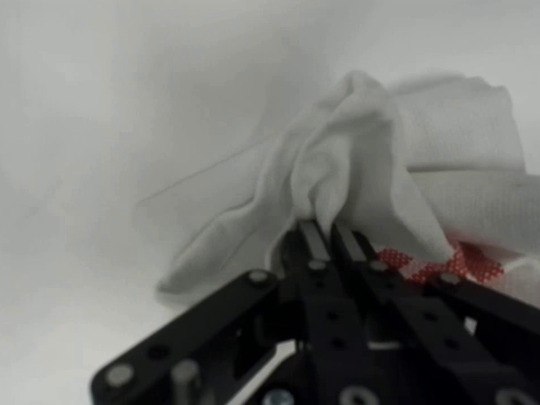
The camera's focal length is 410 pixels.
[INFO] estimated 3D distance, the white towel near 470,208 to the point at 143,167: 5.1 in
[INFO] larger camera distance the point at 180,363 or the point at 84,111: the point at 84,111
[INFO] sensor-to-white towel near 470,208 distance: 6.2 in
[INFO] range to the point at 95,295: 7.4 in
